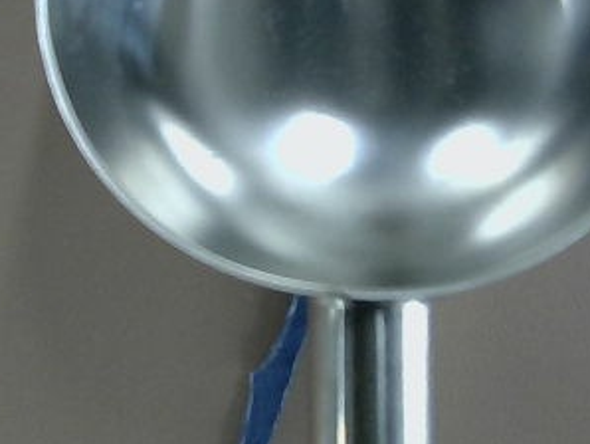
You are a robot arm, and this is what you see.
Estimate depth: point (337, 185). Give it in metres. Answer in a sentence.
Along the camera's viewing axis, point (337, 185) is 0.135 metres out.
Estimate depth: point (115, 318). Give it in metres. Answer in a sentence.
Along the camera's viewing axis, point (115, 318) is 0.229 metres out.
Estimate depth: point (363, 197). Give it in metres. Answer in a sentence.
Along the camera's viewing axis, point (363, 197) is 0.135 metres out.
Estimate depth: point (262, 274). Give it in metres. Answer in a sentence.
Along the camera's viewing axis, point (262, 274) is 0.124 metres out.
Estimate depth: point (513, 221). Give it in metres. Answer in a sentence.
Along the camera's viewing axis, point (513, 221) is 0.131 metres out.
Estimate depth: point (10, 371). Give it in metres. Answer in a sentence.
Along the camera's viewing axis, point (10, 371) is 0.231 metres out.
